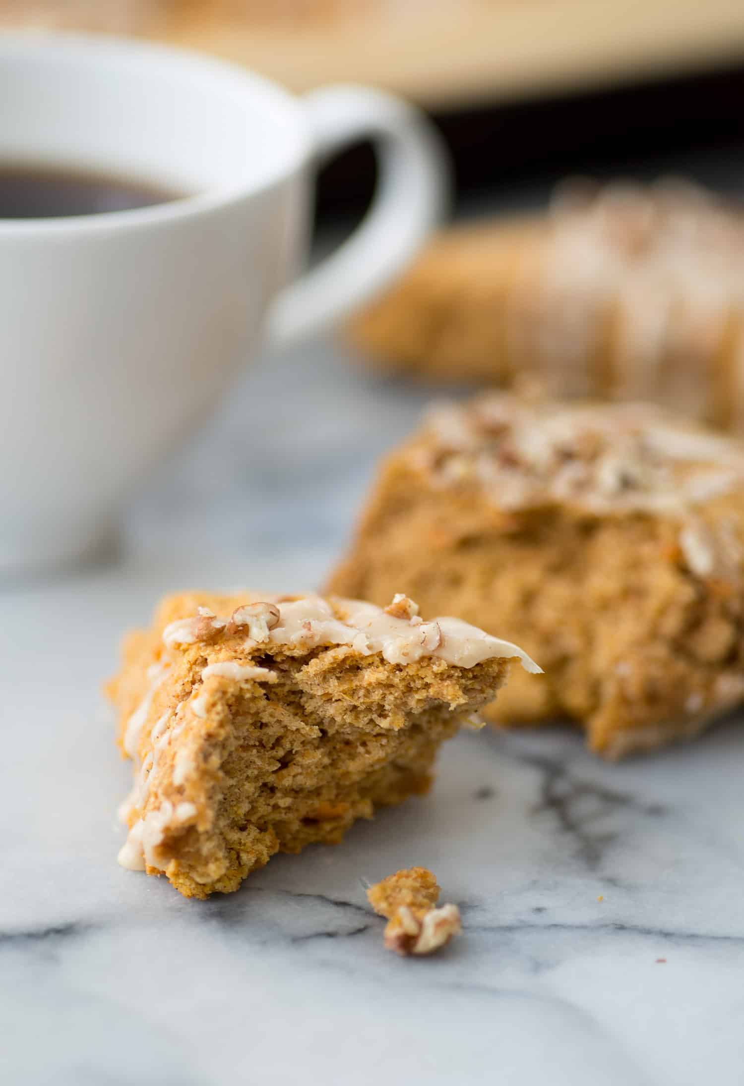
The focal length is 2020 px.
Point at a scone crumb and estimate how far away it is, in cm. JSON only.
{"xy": [414, 912], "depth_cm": 27.9}
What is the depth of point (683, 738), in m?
0.327
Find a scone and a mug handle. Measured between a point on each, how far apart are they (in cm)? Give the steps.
Scone: pixel (283, 723), depth ≈ 28.5 cm
Mug handle: pixel (385, 216), depth ≈ 40.3 cm
Gap in the image plane ≈ 9.2 cm
Depth gap = 40.3 − 28.5 = 11.8 cm
Total distance = √(gap in the image plane² + depth gap²) = √(9.2² + 11.8²) = 15.0 cm
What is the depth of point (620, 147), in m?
0.535
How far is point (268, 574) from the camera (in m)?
0.369
